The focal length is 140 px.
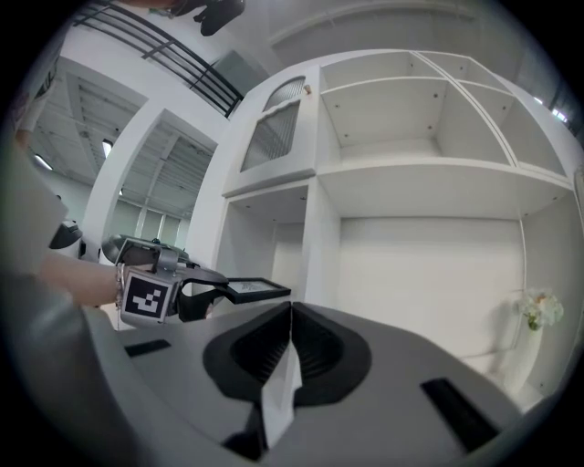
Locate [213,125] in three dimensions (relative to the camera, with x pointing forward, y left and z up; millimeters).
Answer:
(1327, 1030, 1371)

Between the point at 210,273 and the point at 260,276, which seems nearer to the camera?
the point at 210,273

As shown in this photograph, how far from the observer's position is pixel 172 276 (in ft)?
0.48

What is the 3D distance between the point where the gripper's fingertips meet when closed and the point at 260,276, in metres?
0.41

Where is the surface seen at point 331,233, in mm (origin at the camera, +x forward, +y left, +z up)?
(328, -91, 1)

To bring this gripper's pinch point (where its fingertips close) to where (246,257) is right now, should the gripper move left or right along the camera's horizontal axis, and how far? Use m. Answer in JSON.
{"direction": "left", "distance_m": 0.149}

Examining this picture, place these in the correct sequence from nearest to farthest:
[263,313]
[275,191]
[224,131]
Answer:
[263,313], [275,191], [224,131]

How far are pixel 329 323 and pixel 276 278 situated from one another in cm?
48.0

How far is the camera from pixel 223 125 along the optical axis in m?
1.45

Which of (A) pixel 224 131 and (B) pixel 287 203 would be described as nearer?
(B) pixel 287 203

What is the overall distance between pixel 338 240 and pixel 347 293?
0.537 ft

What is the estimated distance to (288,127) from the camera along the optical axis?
12.05 inches

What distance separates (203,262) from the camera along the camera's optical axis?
0.84m

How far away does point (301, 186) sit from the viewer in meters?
0.26

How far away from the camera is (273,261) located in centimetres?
55.0

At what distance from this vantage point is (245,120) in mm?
1170

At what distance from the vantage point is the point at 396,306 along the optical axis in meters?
0.30

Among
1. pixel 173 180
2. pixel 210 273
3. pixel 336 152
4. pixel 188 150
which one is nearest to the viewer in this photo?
pixel 210 273

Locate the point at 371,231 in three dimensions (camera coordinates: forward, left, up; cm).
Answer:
(38.5, -23.6, 0.6)

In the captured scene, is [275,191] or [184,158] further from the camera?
[184,158]

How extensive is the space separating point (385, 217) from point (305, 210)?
24.7 centimetres

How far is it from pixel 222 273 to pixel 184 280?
0.19 m

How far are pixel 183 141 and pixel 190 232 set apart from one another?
1.64 metres

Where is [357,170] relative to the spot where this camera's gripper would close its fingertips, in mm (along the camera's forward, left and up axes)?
(99, -112, 159)

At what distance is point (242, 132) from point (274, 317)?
150.1 cm

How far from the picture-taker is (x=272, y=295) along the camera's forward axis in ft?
0.88

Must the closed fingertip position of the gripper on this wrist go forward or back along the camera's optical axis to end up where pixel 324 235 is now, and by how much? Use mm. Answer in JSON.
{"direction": "forward", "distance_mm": 171}
